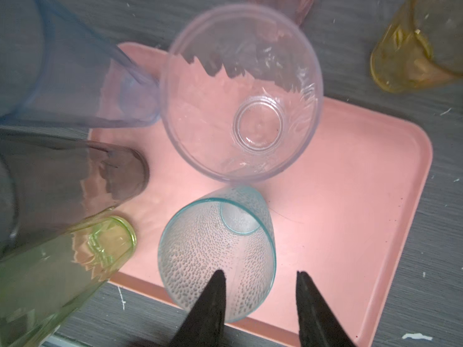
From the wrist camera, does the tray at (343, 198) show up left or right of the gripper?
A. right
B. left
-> A
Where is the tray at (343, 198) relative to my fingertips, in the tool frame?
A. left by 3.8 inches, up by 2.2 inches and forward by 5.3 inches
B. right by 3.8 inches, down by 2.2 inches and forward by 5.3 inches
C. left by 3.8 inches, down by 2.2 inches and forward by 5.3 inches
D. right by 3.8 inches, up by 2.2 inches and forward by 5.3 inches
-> B
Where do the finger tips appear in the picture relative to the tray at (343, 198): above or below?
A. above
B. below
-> B
